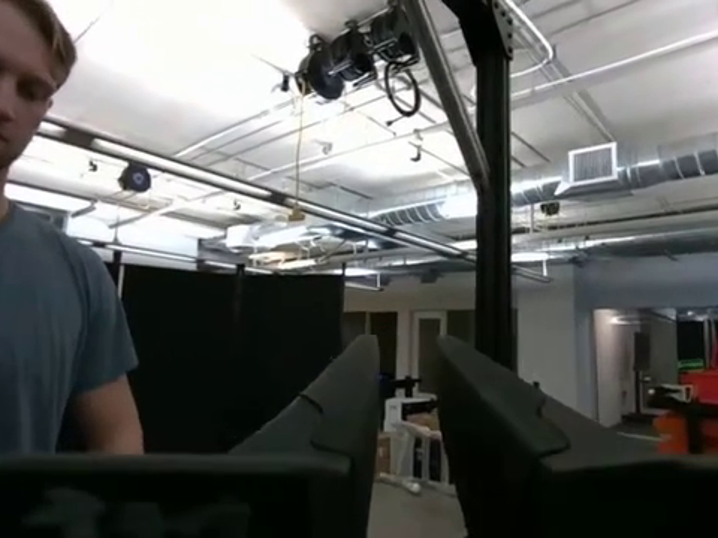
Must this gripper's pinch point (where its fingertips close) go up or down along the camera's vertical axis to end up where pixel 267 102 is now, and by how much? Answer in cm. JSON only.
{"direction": "up", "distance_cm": 117.9}

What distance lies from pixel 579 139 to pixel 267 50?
2.344 meters

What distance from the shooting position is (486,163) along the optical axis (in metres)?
0.608

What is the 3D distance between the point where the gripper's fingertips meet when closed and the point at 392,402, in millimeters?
5292

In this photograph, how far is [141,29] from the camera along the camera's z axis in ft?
8.871

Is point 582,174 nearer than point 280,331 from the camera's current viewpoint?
No

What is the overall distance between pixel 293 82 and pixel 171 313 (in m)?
1.757

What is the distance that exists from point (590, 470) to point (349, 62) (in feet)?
9.160

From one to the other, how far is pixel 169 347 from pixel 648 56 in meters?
2.907

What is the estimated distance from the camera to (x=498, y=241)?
59.6 centimetres

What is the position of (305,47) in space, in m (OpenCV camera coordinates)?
(-0.311, -1.300, 2.824)

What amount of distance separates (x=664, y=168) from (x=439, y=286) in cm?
238.8

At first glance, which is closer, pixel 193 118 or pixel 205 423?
pixel 205 423

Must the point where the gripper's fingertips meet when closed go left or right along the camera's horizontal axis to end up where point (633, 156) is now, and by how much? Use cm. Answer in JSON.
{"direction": "right", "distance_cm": 190.7}

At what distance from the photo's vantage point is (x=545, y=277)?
514.7 cm

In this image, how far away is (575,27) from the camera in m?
2.544

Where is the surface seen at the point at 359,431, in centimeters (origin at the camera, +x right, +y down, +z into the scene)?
(0.0, 2.2, 6.5)

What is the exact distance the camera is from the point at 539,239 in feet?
16.201

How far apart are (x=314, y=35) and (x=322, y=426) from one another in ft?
9.792

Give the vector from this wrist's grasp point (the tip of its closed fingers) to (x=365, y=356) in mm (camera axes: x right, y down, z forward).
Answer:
(-9, -3, -18)

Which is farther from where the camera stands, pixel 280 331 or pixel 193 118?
pixel 193 118

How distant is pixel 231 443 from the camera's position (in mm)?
2225

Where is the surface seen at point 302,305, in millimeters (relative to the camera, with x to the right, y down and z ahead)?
(-252, 165, 2173)

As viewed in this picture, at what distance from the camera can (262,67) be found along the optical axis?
118.92 inches

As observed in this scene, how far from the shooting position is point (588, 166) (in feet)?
11.467
